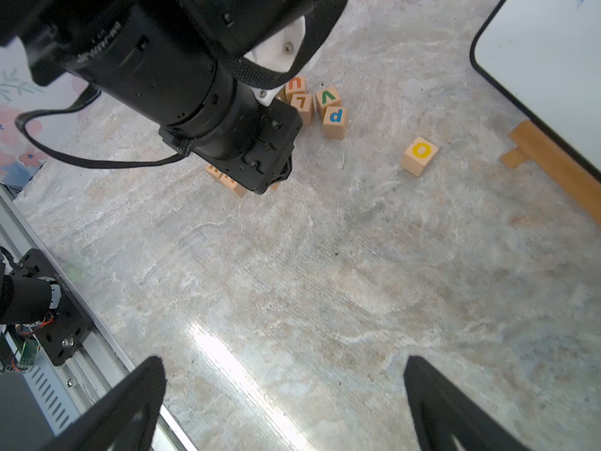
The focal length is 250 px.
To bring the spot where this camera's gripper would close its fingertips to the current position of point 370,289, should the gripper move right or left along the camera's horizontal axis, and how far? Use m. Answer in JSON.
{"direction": "right", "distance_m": 0.087}

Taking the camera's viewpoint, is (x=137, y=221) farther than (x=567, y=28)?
Yes

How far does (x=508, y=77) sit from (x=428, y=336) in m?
0.283

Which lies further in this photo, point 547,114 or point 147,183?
point 147,183

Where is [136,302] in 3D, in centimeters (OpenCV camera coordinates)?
(-24.1, 10.5, 35.8)

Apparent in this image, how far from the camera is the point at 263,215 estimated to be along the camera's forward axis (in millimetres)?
364

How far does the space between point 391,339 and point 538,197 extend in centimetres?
23.4

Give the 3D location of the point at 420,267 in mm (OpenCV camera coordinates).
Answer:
(142, 47, 309)

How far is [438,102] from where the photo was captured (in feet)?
1.213

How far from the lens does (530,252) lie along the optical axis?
295 mm

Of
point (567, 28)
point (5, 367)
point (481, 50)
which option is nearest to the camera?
point (567, 28)

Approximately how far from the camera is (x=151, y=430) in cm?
8.3

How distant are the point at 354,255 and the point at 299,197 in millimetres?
108

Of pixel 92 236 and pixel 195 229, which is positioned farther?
pixel 92 236

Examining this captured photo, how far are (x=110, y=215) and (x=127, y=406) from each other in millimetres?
441

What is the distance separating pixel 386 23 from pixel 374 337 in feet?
1.507

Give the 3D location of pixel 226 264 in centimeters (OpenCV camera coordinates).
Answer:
(-10.6, 5.1, 35.2)

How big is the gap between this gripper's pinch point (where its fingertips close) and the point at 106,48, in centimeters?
13.6

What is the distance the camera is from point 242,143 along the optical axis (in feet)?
0.611

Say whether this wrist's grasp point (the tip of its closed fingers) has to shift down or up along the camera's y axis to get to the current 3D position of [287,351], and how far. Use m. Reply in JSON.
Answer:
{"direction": "down", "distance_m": 0.092}

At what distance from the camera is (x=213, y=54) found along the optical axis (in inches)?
5.25

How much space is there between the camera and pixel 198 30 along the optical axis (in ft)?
0.382

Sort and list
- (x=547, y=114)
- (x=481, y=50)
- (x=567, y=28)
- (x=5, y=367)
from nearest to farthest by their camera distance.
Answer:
(x=567, y=28)
(x=547, y=114)
(x=481, y=50)
(x=5, y=367)

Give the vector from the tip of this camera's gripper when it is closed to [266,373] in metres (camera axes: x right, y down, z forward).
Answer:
(-0.038, 0.115, 0.207)

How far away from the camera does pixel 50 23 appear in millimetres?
94

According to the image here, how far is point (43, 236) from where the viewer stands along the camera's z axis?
0.427 meters

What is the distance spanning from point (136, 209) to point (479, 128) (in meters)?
0.523
